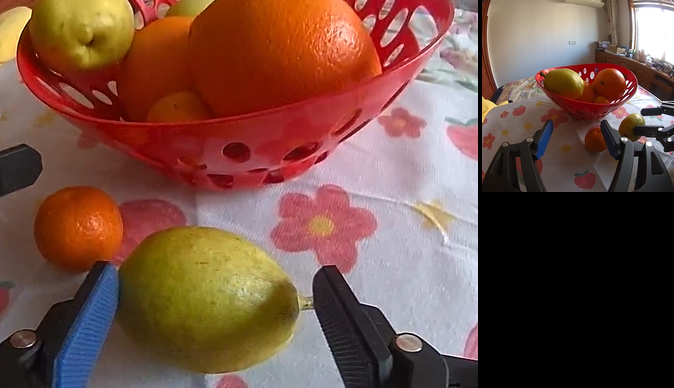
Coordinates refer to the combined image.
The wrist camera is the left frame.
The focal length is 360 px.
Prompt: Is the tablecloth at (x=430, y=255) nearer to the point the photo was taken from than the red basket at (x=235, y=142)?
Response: No

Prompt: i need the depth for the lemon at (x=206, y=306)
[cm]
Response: 11.1 centimetres

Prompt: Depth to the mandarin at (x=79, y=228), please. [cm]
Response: 15.6 centimetres

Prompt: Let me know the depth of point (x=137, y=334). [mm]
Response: 117 millimetres

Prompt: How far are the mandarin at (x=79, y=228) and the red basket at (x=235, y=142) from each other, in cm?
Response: 8.6 centimetres

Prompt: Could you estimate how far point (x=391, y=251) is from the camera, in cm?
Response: 17.4 centimetres

